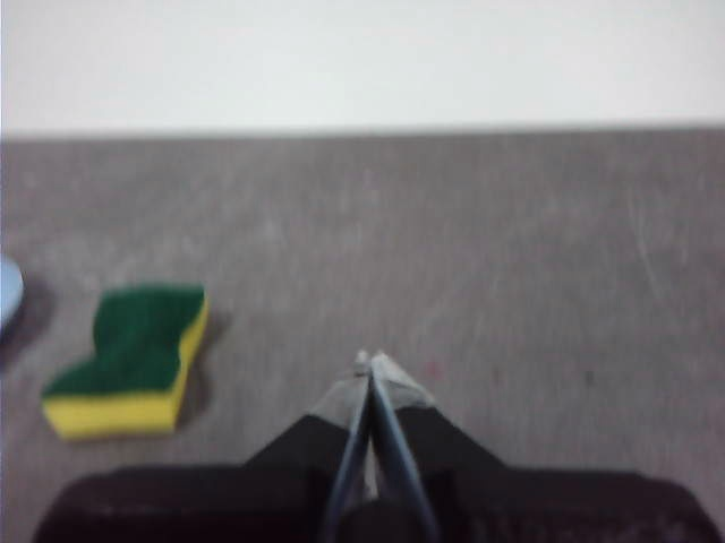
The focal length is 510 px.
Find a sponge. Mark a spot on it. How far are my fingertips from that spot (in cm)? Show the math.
Where the fingertips would meet: at (371, 368), depth: about 13.4 cm
Sponge: at (125, 390), depth: about 27.7 cm
Forward = object depth - fingertip depth = 27.7 - 13.4 = 14.3 cm
Right of the fingertips: about -13.3 cm
Down from the fingertips: about 3.9 cm
Straight-line distance = sqrt(forward^2 + right^2 + down^2) = sqrt(14.3^2 + (-13.3)^2 + 3.9^2) = 19.9 cm
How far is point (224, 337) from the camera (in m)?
0.351
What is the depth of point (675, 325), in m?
0.340
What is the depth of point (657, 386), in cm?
29.5
